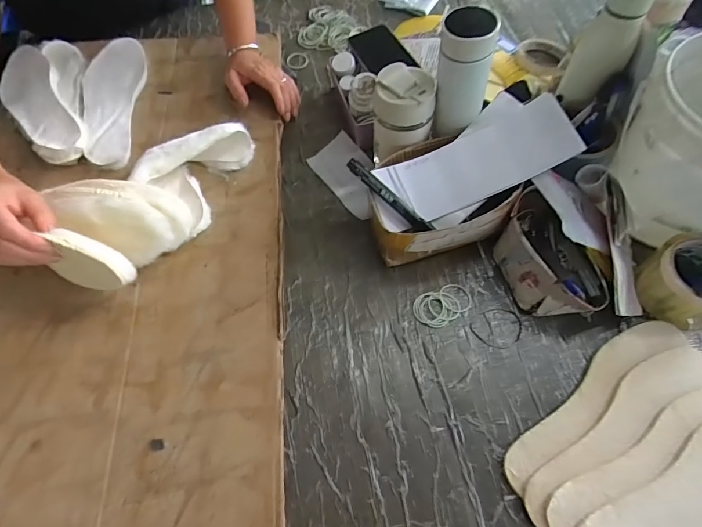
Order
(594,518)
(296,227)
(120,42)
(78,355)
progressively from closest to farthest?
(594,518) < (78,355) < (296,227) < (120,42)

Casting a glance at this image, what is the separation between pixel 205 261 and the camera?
57.4cm

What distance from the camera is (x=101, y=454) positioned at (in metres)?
0.461

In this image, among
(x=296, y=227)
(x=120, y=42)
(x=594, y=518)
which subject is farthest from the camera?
(x=120, y=42)

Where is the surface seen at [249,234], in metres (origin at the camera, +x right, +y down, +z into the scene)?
(-0.143, -0.041, 0.589)

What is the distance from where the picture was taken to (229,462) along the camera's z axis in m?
0.457

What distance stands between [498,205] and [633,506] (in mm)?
344

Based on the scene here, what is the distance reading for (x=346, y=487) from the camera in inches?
17.94

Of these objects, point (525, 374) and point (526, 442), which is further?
point (525, 374)

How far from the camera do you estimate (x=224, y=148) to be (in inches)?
25.17

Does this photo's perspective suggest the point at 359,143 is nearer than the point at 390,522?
No

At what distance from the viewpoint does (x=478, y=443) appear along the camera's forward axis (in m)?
0.469

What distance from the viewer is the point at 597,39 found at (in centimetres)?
50.6

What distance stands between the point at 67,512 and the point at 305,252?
39.7cm

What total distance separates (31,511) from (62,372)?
144 millimetres

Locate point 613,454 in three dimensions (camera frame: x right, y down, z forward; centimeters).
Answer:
(27.9, 20.2, 44.2)

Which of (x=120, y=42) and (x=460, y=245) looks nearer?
(x=460, y=245)

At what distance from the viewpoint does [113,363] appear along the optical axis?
0.509 metres

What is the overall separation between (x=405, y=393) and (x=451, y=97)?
376 millimetres

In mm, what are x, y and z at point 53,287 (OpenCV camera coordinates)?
(-396, 32, 554)

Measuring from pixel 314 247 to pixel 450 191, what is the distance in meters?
0.206

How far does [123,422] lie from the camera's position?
0.477m

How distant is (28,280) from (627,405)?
2.492ft
